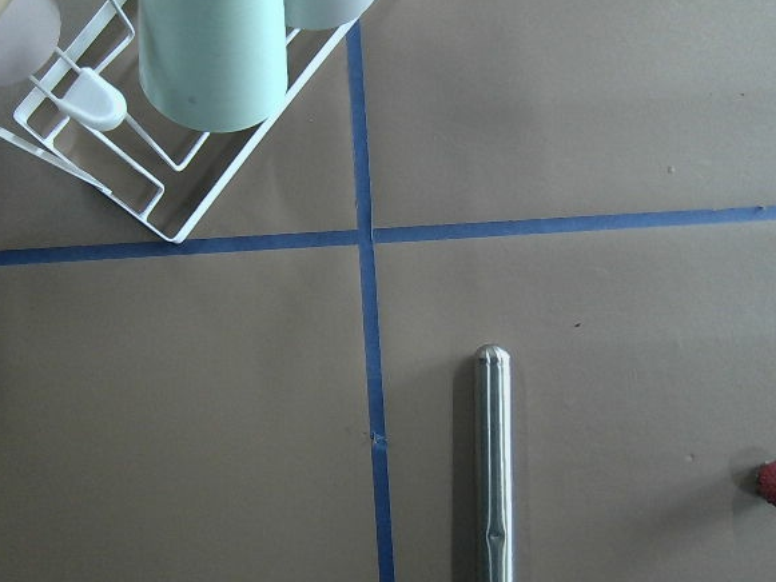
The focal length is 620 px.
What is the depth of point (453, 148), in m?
0.41
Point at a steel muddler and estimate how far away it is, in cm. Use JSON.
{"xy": [493, 493], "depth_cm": 38.7}
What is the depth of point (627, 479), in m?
0.41
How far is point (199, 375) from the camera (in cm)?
40.2
